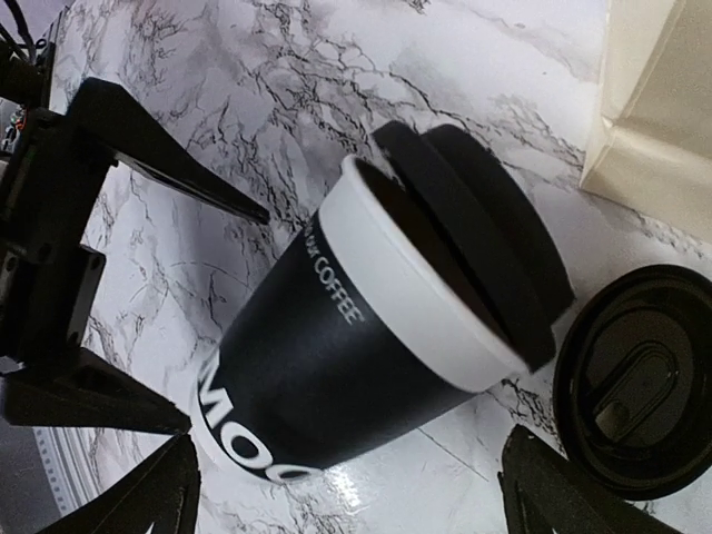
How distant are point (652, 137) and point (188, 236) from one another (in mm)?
233

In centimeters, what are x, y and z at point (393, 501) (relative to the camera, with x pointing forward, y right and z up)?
(15.6, 2.2, -11.1)

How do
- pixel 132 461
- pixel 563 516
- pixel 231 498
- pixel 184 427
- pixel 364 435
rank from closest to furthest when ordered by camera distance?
pixel 563 516 → pixel 364 435 → pixel 184 427 → pixel 231 498 → pixel 132 461

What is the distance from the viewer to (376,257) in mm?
81

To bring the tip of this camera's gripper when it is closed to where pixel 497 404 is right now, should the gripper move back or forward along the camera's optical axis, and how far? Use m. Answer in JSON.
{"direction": "forward", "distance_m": 0.053}

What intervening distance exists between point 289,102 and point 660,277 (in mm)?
204

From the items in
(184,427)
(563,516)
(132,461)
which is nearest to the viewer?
(563,516)

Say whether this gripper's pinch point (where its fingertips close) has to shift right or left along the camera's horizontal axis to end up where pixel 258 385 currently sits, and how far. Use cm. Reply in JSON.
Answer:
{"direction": "left", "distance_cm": 2.7}

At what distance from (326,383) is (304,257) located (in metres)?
0.03

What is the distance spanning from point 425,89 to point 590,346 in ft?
0.46

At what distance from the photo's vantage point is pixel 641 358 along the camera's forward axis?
12.0 centimetres

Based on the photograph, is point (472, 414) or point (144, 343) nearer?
point (472, 414)

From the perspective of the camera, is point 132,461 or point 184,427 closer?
point 184,427

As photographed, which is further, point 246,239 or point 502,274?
point 246,239

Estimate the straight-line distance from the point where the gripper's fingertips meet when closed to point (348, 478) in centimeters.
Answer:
8.8

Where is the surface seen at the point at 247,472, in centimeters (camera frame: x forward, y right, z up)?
(12.0, -3.5, -7.4)

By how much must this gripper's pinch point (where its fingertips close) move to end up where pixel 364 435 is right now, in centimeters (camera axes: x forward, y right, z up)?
(1.0, 0.4, 0.2)

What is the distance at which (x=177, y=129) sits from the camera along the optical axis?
0.798ft

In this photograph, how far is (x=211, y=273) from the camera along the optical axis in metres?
0.21

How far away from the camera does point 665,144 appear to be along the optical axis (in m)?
0.08

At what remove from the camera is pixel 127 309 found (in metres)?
0.24

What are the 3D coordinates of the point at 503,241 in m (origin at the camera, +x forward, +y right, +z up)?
(0.077, 0.033, 0.005)

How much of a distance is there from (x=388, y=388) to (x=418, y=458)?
0.288ft

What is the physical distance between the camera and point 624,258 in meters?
0.13

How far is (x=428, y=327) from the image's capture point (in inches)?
3.14

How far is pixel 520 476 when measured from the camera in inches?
3.23
